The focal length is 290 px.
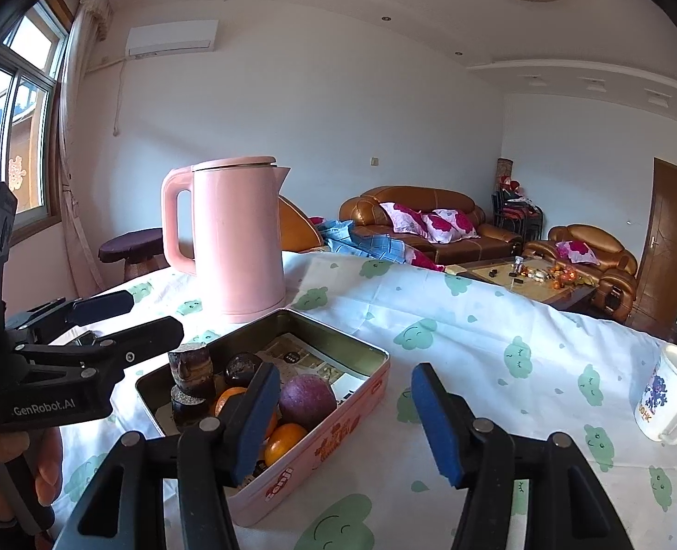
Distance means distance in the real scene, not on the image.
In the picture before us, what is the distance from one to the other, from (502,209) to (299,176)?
282.0 centimetres

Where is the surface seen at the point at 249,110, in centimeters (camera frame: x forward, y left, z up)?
(209.9, 77.7, 144.8)

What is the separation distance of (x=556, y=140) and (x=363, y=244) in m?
3.788

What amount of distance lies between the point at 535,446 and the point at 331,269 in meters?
0.426

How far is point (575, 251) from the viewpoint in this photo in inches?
93.38

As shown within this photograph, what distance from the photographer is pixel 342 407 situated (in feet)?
0.632

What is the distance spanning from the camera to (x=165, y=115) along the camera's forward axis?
69.13 inches

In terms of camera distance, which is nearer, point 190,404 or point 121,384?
point 190,404

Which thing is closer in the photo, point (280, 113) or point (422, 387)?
point (422, 387)

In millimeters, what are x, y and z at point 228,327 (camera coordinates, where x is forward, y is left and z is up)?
(372, 155, -72)

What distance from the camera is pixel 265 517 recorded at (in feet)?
0.451

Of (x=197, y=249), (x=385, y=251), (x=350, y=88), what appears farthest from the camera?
(x=350, y=88)

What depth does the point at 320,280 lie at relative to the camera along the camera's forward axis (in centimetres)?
46.7

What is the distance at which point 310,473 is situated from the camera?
0.576 feet

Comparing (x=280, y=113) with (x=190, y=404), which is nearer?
(x=190, y=404)

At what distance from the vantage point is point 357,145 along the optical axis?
2687 millimetres

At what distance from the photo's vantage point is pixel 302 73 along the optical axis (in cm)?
218.4

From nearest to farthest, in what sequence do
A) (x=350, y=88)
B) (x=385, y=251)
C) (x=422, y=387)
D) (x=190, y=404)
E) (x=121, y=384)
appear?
(x=422, y=387), (x=190, y=404), (x=121, y=384), (x=385, y=251), (x=350, y=88)

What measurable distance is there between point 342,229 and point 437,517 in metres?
1.369

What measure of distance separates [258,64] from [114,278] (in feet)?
7.242

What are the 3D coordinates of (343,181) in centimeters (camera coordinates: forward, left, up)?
(274.6, -4.6, 94.1)

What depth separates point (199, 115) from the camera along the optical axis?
6.262 feet

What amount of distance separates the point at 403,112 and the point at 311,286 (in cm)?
309.6
